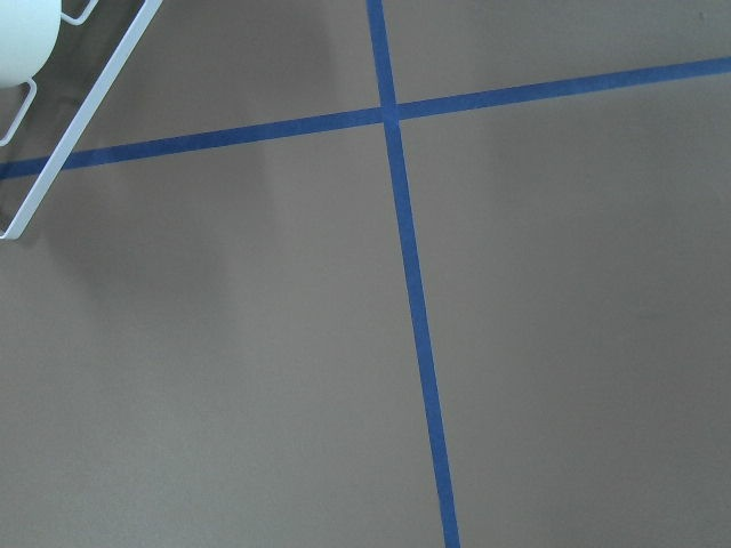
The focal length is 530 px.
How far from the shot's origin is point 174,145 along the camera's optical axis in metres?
0.334

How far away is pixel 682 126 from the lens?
1.113 feet

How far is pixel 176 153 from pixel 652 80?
1.003 feet

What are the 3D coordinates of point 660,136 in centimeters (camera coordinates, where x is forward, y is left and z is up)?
(34.0, -18.9, 9.0)

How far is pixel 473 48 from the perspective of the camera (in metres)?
0.334

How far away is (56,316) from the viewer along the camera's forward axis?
0.340 meters

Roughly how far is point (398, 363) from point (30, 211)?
0.251 meters

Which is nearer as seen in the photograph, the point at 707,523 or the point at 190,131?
the point at 190,131

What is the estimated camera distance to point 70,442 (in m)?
0.345

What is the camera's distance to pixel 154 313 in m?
0.341

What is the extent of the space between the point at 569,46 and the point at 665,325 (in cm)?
19.1

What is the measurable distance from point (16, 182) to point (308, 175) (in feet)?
0.602

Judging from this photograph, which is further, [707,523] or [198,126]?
[707,523]

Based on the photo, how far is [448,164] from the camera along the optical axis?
0.338 metres

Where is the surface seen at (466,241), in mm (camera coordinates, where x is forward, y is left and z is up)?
(342, -65, 23)

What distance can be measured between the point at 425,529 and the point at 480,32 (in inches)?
12.74

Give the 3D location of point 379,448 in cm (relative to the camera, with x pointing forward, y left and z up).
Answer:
(34.9, -0.9, -11.2)

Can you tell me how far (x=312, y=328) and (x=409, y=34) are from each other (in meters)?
0.195

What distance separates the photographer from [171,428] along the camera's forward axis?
346mm

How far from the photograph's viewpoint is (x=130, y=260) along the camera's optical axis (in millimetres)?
339
